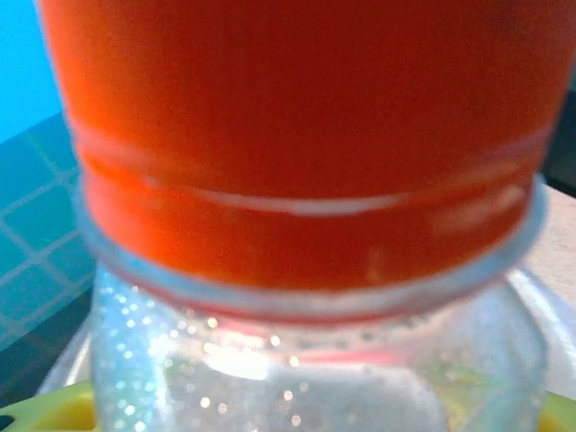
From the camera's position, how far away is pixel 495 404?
0.231 feet

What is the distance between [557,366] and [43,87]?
1.814ft

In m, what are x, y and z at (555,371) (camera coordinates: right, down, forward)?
(0.307, 0.179, 0.453)

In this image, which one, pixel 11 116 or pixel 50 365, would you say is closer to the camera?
pixel 11 116

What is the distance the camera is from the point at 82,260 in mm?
256

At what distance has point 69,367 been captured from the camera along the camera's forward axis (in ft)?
0.718

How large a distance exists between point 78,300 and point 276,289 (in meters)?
0.159

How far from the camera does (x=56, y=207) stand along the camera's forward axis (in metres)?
0.227

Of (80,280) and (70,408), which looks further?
(80,280)

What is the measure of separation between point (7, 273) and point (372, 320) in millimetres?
201

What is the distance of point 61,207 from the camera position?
229 millimetres

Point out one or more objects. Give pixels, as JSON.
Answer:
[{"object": "red-capped bottle", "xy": [307, 132]}]

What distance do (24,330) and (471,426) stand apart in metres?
0.276

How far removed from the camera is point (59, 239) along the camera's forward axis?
23.8cm

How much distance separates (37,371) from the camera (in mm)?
275

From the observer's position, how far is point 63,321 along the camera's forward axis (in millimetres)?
269

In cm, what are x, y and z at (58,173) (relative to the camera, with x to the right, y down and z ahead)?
(-12.2, -2.2, 21.8)

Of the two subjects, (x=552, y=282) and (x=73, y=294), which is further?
(x=552, y=282)
